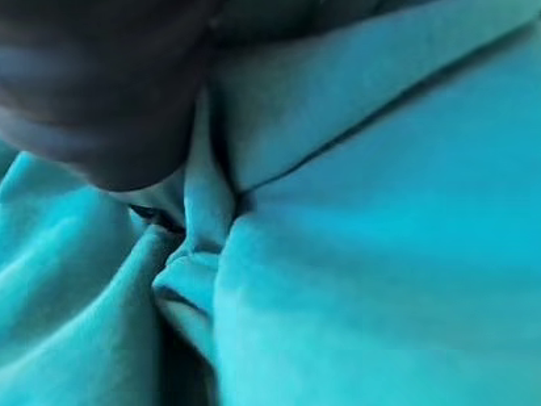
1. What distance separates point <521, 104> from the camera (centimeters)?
6.7
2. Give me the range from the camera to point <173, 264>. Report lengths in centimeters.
7.0
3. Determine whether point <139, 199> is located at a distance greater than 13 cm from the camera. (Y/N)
N.
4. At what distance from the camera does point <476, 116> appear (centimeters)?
7.0
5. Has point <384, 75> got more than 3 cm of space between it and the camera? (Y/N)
Y.
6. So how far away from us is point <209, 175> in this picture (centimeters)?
6.9
